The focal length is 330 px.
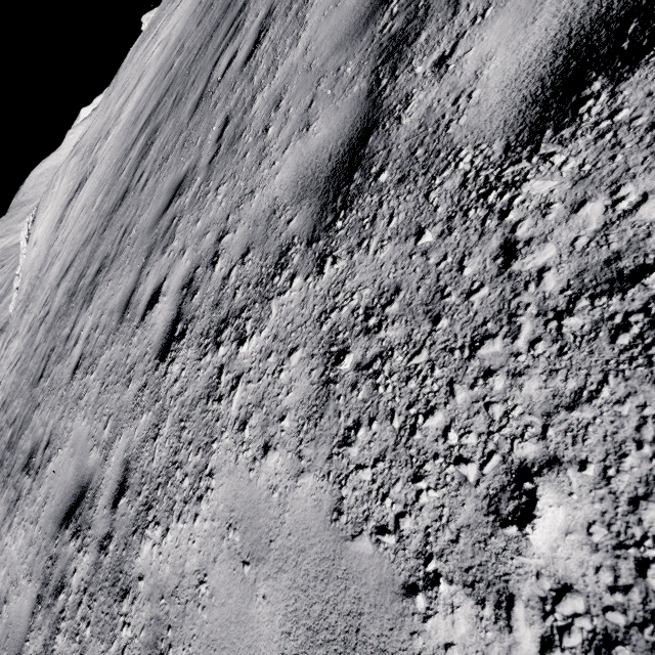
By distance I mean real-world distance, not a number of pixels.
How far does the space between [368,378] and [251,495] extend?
89cm

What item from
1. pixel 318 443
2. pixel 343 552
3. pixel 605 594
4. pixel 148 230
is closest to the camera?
pixel 605 594

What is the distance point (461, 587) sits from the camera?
3.03 ft

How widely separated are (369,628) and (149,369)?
2925mm

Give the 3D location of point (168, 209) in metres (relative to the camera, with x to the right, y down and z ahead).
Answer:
(-2.35, -1.74, 4.83)

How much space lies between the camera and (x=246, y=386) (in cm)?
197

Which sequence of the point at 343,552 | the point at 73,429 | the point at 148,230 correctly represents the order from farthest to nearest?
the point at 148,230
the point at 73,429
the point at 343,552

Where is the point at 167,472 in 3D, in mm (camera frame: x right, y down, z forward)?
(-1144, 1035, 2340)

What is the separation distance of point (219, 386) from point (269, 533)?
1000 millimetres

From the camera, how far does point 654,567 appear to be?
696mm

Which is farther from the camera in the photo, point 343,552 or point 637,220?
point 343,552

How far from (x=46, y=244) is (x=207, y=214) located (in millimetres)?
29023

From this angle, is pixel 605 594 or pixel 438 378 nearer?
pixel 605 594

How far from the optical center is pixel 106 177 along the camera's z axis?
1355 centimetres

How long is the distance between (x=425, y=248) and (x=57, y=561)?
4.74 metres

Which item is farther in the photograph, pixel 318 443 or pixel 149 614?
pixel 149 614

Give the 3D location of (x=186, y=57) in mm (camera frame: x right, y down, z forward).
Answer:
(-4260, -8164, 9914)

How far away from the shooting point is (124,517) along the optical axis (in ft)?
8.58

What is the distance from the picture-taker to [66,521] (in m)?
3.65

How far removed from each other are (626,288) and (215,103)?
5814 mm

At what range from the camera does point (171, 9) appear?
2464 centimetres

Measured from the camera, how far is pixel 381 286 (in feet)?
4.80

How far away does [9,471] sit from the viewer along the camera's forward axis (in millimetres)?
7477
